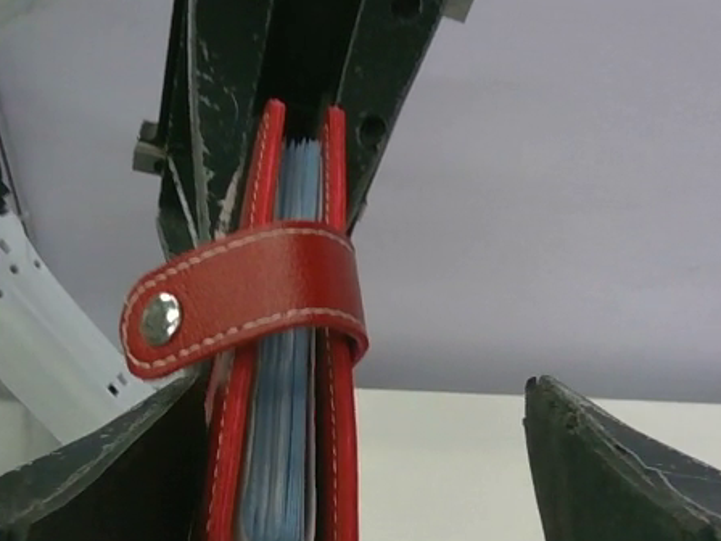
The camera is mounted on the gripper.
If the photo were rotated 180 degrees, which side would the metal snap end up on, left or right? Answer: Right
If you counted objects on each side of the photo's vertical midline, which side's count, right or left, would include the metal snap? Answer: Left
